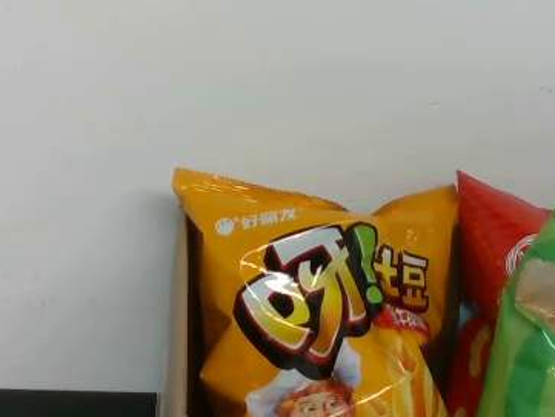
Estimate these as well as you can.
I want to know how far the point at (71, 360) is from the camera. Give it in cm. About 63.8 cm
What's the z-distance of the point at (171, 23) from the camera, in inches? About 21.3 in
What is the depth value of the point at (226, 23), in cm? About 54.0 cm
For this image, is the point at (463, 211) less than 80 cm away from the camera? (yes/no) Yes
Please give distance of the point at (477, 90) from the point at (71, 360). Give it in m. About 0.323 m
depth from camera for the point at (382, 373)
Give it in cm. About 47.9 cm
